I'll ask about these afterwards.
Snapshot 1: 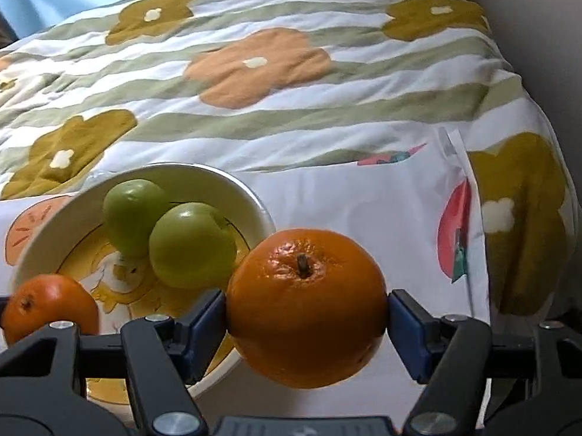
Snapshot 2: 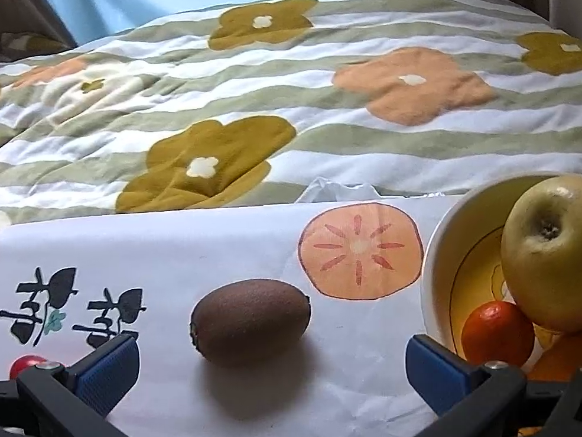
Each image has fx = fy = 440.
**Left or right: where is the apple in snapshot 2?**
right

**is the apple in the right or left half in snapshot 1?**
left

